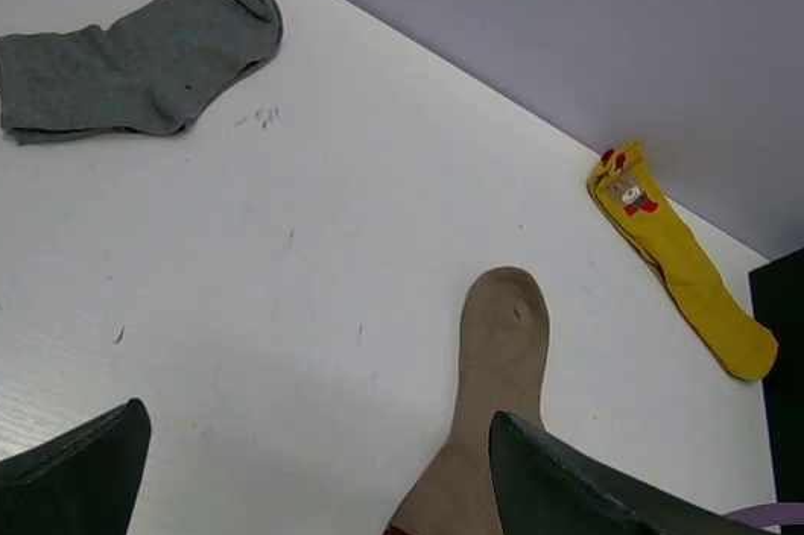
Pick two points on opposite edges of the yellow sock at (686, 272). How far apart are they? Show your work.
Real size ≈ 27.5 cm
Edge pixels: (604, 153), (760, 378)
Apparent size = sqrt((760 - 604)^2 + (378 - 153)^2) = 274 px
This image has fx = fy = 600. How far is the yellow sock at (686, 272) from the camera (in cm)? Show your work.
Distance = focal length * real size / apparent size = 600 * 27.5 / 274 = 60.2 cm
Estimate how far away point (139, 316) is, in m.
0.377
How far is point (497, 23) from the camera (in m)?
0.529
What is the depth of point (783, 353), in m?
0.598
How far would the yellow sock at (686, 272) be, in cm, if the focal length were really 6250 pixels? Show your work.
Distance = focal length * real size / apparent size = 6250 * 27.5 / 274 = 627.3 cm
